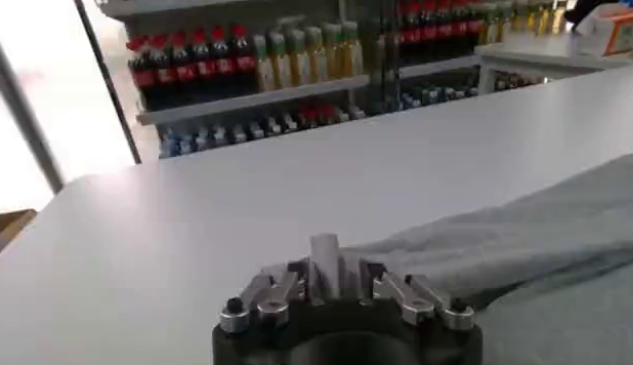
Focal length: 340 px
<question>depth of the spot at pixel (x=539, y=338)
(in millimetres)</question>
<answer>around 198 mm</answer>
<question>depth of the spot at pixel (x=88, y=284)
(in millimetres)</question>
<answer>around 291 mm</answer>
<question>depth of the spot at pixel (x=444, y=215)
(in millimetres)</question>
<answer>around 323 mm</answer>
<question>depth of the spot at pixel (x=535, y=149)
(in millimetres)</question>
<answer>around 430 mm</answer>
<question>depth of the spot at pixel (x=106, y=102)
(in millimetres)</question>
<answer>around 1729 mm</answer>
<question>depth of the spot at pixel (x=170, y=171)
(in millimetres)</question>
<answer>around 502 mm</answer>
